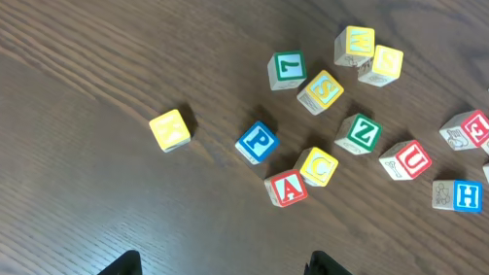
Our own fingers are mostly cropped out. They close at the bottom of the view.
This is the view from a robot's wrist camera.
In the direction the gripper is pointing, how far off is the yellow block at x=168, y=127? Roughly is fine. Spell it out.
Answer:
Twenty-one centimetres.
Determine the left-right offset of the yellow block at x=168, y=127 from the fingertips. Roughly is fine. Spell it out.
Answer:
Left by five centimetres.
